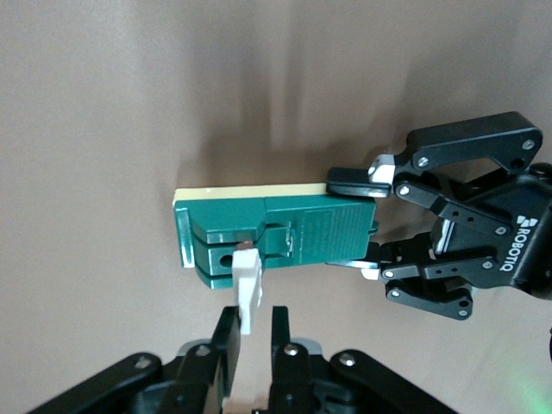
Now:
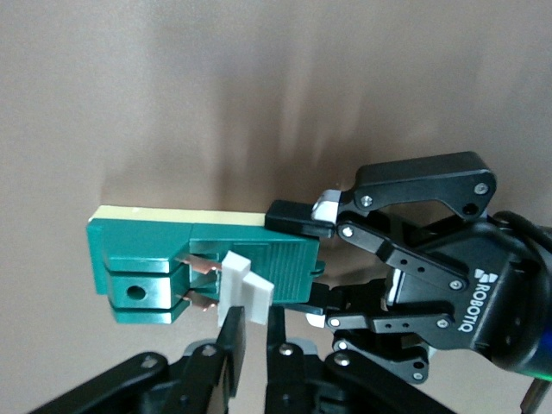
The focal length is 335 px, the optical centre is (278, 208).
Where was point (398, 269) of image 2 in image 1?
[448, 221]
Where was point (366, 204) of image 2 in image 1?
[421, 165]
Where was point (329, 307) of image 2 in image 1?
[383, 261]
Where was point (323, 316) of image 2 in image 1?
[377, 270]
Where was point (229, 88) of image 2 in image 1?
[290, 70]
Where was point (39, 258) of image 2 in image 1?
[120, 241]
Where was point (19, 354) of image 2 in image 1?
[104, 327]
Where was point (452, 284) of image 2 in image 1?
[497, 230]
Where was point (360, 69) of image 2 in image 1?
[407, 43]
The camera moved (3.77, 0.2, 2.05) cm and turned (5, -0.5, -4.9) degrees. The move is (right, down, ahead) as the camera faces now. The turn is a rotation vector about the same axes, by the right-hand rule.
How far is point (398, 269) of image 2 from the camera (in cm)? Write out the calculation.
Same point in image 1: (448, 221)
Lens distortion: small
With the camera's turn undone = (448, 221) rotated by (-5, 0.5, 4.9) degrees = (450, 265)
Parallax in x = 450 - 398 = 52 px
Pixels from centre = 450 - 278 = 172 px
Depth = (focal length * move right - pixels from centre * move ahead) / parallax = (335 * 3.77 - 172 * 2.05) / 52 = (1262.95 - 352.6) / 52 = 910.35 / 52 = 17.5 cm
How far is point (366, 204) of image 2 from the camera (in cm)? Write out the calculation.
Same point in image 1: (421, 165)
Lens distortion: small
With the camera's turn undone = (421, 165) rotated by (-5, 0.5, 4.9) degrees = (426, 207)
Parallax in x = 426 - 366 = 60 px
Pixels from centre = 426 - 278 = 148 px
Depth = (focal length * move right - pixels from centre * move ahead) / parallax = (335 * 3.77 - 148 * 2.05) / 60 = (1262.95 - 303.4) / 60 = 959.55 / 60 = 16.0 cm
